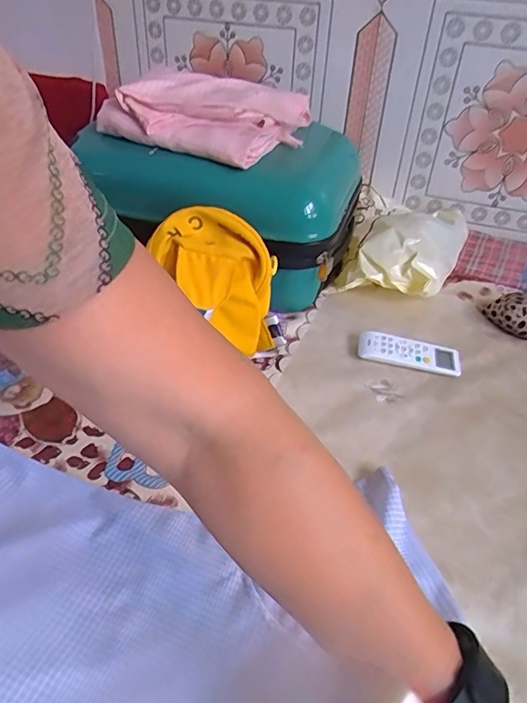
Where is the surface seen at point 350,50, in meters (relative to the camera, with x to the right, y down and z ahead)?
(0.139, -0.482, 0.799)

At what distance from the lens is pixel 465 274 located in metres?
0.849

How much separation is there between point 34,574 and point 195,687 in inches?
6.40

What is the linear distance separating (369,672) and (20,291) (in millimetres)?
213

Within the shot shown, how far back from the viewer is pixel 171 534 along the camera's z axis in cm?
45.6

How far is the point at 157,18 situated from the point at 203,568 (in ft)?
2.863

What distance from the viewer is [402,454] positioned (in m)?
0.555

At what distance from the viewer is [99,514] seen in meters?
0.470

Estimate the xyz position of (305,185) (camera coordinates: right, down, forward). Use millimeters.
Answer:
(54, -215, 647)

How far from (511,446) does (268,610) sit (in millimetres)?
329

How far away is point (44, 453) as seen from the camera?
52.7 centimetres

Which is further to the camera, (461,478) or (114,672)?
(461,478)

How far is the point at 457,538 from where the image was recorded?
0.485 m

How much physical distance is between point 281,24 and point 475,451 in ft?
2.351

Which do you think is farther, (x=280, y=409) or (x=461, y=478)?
(x=461, y=478)

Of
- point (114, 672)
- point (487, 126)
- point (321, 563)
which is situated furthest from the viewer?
point (487, 126)

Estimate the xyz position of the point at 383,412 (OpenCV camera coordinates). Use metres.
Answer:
(0.143, 0.073, 0.595)

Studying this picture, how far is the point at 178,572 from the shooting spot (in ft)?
1.419

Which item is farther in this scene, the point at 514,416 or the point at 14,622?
the point at 514,416

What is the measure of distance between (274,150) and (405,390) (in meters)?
0.365

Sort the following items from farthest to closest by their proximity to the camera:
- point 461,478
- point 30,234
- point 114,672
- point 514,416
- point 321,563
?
point 514,416, point 461,478, point 114,672, point 321,563, point 30,234

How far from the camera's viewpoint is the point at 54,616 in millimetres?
396

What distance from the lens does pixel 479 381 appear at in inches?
25.31
